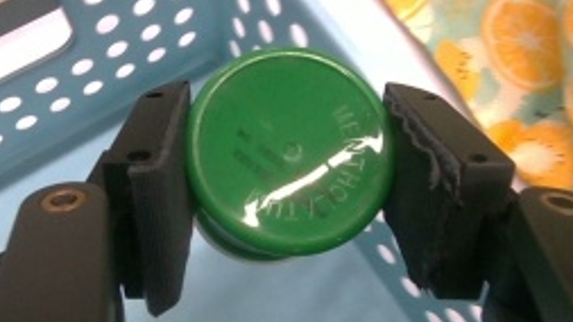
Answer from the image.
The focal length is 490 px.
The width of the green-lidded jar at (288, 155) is 0.036m.
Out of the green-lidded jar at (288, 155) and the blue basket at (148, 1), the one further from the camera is the blue basket.
